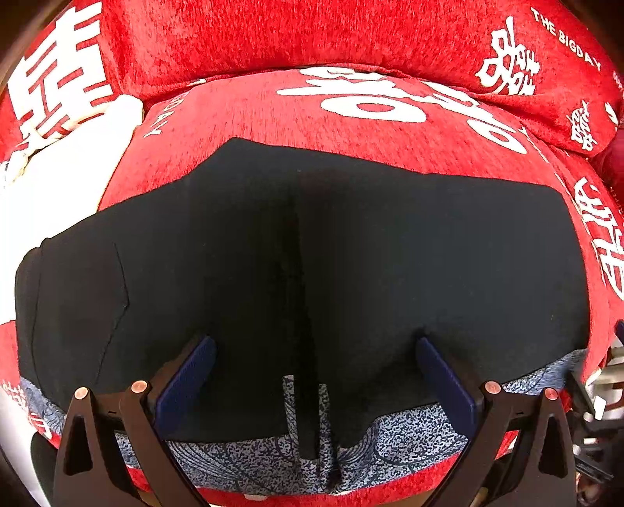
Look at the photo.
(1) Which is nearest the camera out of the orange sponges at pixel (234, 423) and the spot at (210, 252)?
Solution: Not in this picture.
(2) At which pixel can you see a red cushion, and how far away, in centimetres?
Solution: (273, 117), 20.9 centimetres
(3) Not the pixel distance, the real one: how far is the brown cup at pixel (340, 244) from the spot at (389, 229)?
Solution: No brown cup in this image.
